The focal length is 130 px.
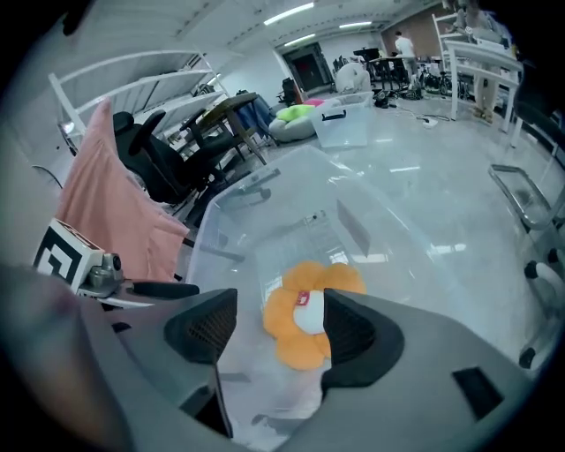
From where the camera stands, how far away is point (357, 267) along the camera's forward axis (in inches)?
15.12

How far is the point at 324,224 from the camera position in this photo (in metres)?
0.538

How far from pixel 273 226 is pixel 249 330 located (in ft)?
1.498

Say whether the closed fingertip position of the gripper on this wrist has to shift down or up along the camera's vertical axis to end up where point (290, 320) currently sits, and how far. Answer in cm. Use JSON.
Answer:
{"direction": "down", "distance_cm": 22.2}

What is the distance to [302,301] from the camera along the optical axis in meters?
0.344

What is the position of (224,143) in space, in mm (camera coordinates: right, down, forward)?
(-277, -401, 587)

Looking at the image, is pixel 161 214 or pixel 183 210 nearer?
pixel 161 214

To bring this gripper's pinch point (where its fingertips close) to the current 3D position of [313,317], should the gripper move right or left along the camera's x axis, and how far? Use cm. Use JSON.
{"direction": "right", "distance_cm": 9.8}

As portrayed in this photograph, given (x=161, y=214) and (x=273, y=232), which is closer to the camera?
(x=161, y=214)

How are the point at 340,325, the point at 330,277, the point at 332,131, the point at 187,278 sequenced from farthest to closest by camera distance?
the point at 332,131 → the point at 330,277 → the point at 187,278 → the point at 340,325

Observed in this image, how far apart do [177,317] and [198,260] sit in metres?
0.338

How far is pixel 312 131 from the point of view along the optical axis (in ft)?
3.789

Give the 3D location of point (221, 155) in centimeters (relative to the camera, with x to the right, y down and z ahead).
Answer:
(-30.1, -34.5, 61.2)

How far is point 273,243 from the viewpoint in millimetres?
600

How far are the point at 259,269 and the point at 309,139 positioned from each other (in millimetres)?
1284

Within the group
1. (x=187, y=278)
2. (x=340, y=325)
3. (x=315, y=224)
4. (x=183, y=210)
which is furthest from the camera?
(x=183, y=210)

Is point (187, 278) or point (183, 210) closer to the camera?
point (187, 278)

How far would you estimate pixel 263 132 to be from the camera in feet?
4.598

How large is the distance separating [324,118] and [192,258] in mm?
1060

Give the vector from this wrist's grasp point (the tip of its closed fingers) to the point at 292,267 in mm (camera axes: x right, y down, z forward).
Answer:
(56, 114, 381)

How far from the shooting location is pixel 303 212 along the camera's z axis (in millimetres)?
625

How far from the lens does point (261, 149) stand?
5.613ft

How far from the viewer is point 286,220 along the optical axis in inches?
25.26

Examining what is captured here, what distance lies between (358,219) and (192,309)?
30.3cm

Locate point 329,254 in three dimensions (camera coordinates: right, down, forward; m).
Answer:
(0.179, 0.114, 0.453)

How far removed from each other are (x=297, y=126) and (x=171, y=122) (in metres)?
1.627

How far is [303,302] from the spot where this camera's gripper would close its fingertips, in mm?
300
